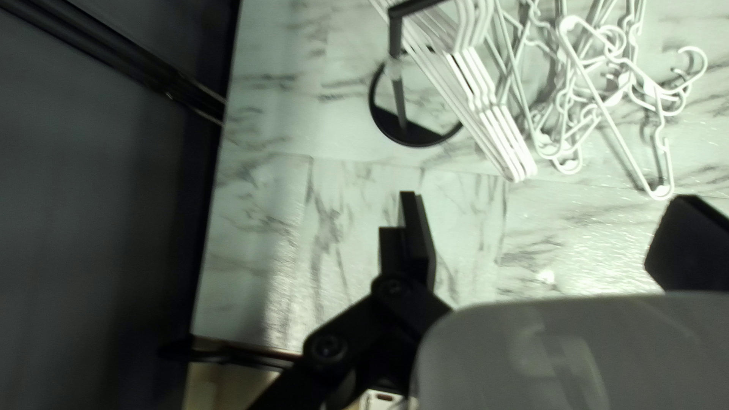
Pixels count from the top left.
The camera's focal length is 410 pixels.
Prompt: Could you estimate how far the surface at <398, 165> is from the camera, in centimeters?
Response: I'd estimate 64.7 cm.

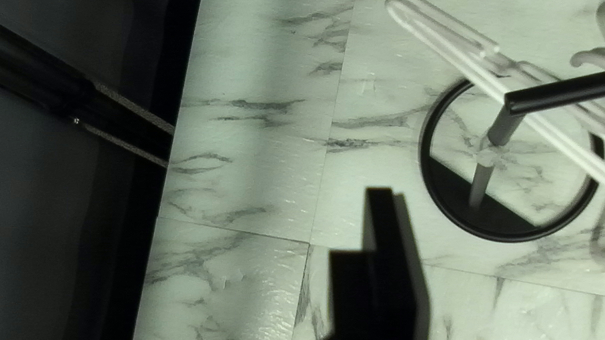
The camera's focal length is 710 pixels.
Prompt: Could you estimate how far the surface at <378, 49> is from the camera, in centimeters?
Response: I'd estimate 71.5 cm.

